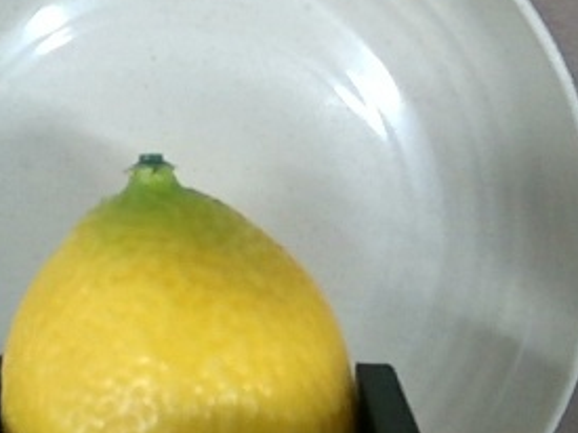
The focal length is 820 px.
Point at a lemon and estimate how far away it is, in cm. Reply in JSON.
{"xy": [179, 392], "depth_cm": 12.3}
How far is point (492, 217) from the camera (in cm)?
19.5
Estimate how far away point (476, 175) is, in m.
0.194
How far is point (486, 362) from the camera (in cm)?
19.8
